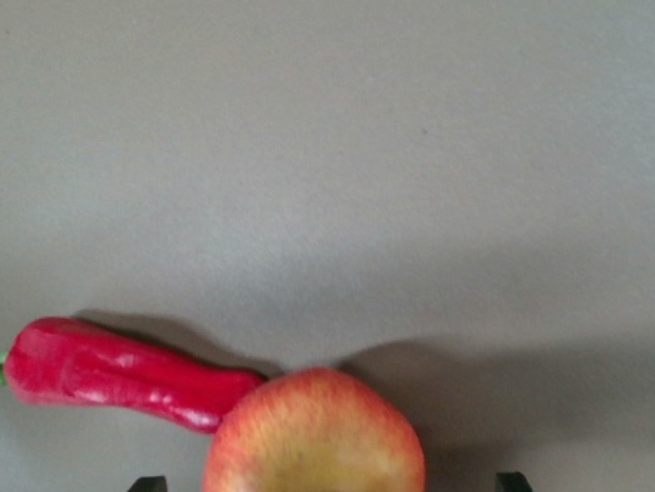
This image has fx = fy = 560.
**Question:** Tell me the distance between point <262, 93> and point <498, 65>. [inches] Answer in JSON.
**Answer:** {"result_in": 3.7}

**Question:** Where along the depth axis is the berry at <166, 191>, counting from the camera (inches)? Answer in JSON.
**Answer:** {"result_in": null}

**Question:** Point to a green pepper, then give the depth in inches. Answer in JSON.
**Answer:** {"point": null, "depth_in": null}

**Question:** camera to the shiny red chili pepper at <125, 369> longer than camera to point <391, 444>? Answer in JSON.
**Answer:** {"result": true}

**Question:** What's the distance from my viewpoint to point <192, 46> (inches)? Answer in JSON.
**Answer:** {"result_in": 9.5}

